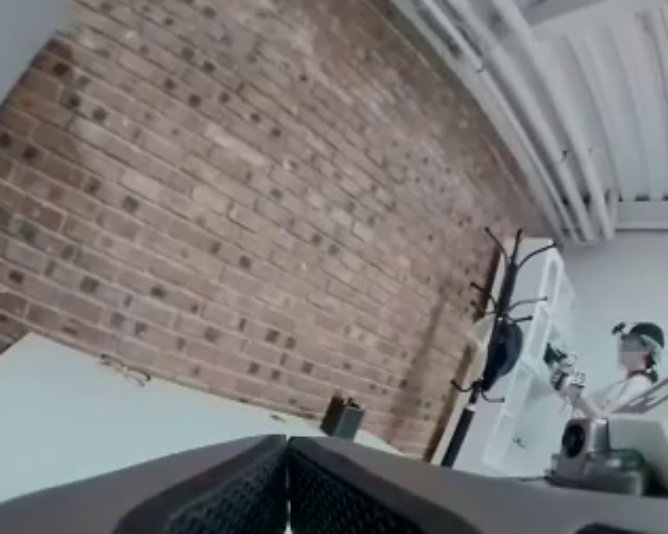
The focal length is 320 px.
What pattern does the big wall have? It has rows of brownish bricks with scattered darker ones among them.
How far is it from the desk @ (60, 420) over to the spot at pixel (414, 390)? 143.1cm
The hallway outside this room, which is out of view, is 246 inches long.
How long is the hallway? The hallway is 246 inches long.
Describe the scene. A tilted, wide-angle view shows a room with a large brick wall and a pale ceiling with exposed pipes. A white surface holding a small dark container is at the lower left, with dark textured gripper parts along the bottom edge. On the right are a black coat stand, white shelving, and a person in a dark cap whose face is blurred.
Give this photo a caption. A gripper's tilted view of a brick-walled room with a coat stand and a person in the background.
